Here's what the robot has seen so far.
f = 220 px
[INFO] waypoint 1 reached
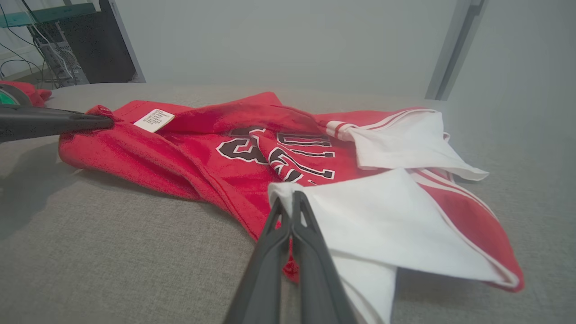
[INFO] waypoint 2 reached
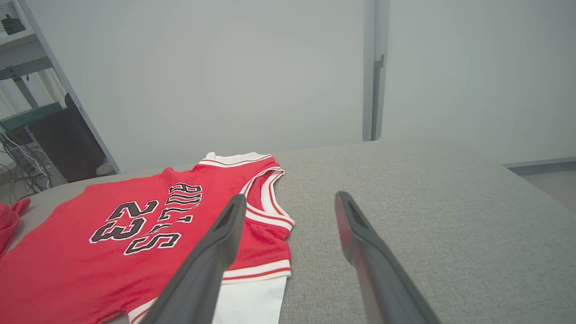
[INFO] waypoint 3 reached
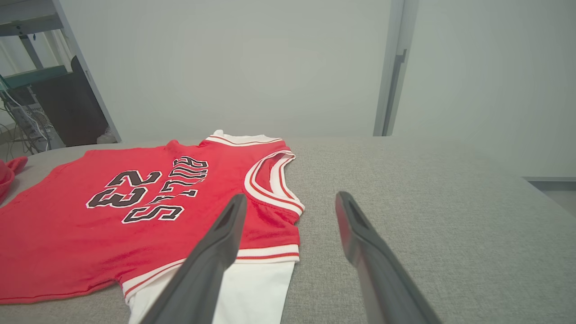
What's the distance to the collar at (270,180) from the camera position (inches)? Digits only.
12.2
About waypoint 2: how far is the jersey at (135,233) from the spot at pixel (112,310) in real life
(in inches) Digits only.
4.4
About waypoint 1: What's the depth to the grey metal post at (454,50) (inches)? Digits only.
21.5
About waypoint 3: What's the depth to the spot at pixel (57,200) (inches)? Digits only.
12.1
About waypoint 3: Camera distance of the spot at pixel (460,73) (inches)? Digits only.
24.5
